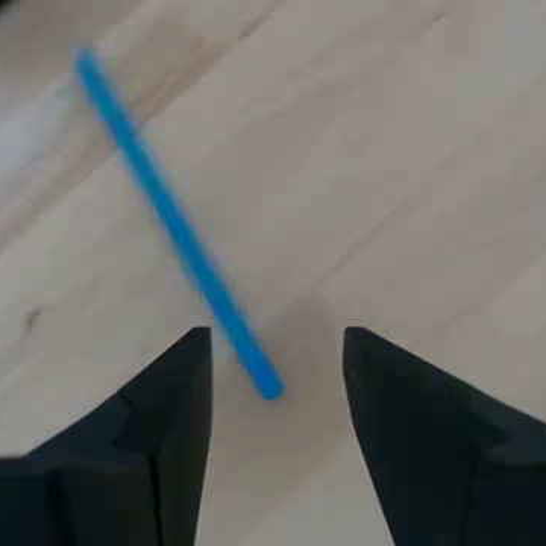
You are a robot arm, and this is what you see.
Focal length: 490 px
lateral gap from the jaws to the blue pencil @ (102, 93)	6.6 centimeters to the left
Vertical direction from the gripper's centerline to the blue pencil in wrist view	Up
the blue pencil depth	20.3 centimeters
